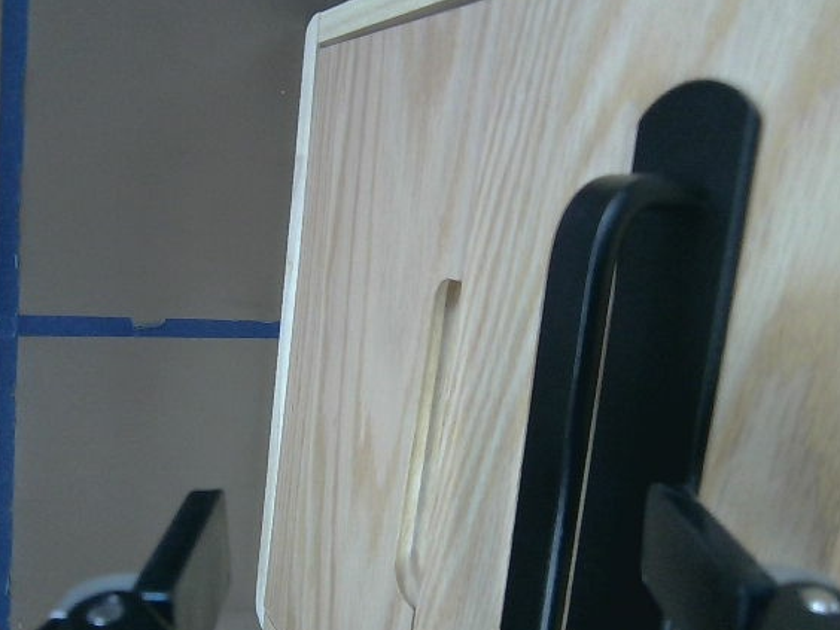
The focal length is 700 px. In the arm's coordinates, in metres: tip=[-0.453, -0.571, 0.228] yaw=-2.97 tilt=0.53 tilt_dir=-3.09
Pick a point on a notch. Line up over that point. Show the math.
Notch: pixel (425, 431)
Spot straight below the gripper: (189, 319)
Error right in the picture: about 0.045 m
Error up in the picture: about -0.017 m
Picture right, in the arm's axes = (cos(yaw), sin(yaw)) = (cos(-2.97), sin(-2.97)) = (-0.985, -0.171)
Picture up, in the arm's axes = (-sin(yaw), cos(yaw)) = (0.171, -0.985)
Move = error right * picture right + error up * picture up = 0.045 * (-0.985, -0.171) + (-0.017) * (0.171, -0.985) = (-0.047, 0.009) m
New position = tip + move = (-0.453, -0.571) + (-0.047, 0.009) = (-0.500, -0.562) m
Distance to move = sqrt((-0.047)^2 + 0.009^2) = 0.048 m
Lined up already (within 0.02 m)? 0.048 >= 0.02, so no
